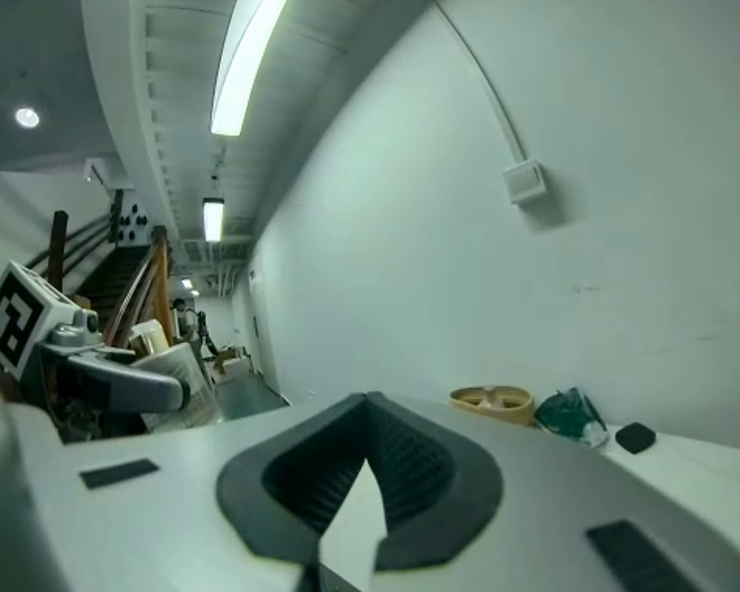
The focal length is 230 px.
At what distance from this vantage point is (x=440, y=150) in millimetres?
657

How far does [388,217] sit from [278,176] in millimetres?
1786

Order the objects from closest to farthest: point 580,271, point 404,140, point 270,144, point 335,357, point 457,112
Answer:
point 580,271 → point 457,112 → point 404,140 → point 335,357 → point 270,144

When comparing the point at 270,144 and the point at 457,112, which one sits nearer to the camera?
the point at 457,112

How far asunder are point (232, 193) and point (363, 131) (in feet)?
7.334

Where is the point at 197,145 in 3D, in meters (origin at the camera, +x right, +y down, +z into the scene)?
(-1.478, -1.263, 1.484)

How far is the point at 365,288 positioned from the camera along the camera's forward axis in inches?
42.57

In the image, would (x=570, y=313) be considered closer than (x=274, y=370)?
Yes

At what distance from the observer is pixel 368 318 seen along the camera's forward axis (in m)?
1.089

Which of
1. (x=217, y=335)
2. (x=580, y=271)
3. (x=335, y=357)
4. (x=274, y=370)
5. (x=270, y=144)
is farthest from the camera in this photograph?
(x=217, y=335)

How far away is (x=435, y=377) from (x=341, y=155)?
1.148m

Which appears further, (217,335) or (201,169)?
(217,335)

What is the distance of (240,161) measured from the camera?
6.140ft

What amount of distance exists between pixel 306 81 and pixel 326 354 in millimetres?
1870

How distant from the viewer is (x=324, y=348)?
153.4cm

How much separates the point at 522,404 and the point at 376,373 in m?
0.681

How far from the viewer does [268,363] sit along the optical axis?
3225 millimetres

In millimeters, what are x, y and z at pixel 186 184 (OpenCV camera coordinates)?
(-1968, -1164, 1944)

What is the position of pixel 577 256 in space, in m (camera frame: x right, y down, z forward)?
(0.456, -0.078, 0.419)

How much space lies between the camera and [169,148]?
4.546 feet

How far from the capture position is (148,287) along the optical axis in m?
1.805

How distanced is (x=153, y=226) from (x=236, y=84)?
95.51 inches

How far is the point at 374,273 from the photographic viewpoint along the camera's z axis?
3.325ft
